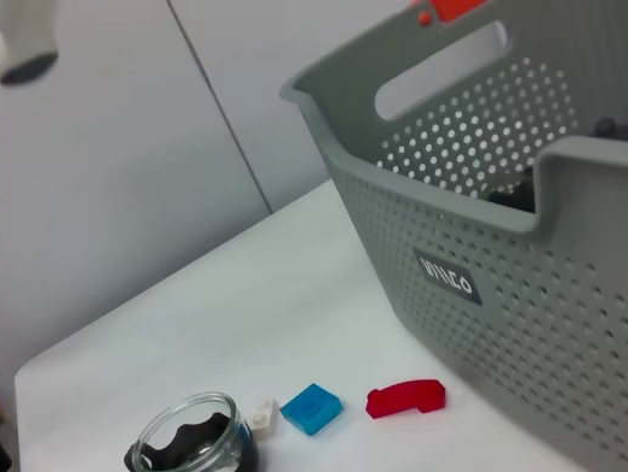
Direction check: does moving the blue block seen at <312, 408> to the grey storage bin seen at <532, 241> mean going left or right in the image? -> Right
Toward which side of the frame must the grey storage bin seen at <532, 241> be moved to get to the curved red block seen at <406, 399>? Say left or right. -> Left
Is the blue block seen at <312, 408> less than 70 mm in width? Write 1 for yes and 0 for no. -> 1
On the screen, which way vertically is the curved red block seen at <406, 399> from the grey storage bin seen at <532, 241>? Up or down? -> Down
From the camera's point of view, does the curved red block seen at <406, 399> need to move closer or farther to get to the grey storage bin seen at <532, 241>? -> Closer
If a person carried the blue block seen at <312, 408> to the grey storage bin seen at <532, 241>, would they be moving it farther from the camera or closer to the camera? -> Closer
